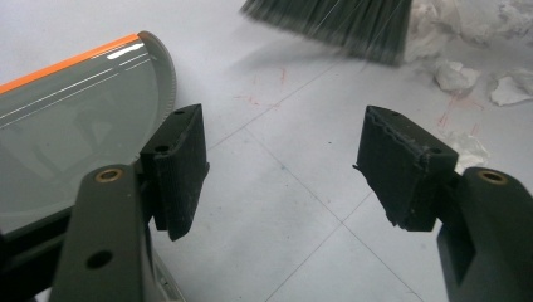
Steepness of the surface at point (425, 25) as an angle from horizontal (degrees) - 0 degrees
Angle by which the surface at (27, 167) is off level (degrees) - 1 degree
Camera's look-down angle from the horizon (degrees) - 59 degrees
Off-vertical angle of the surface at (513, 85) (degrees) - 89 degrees
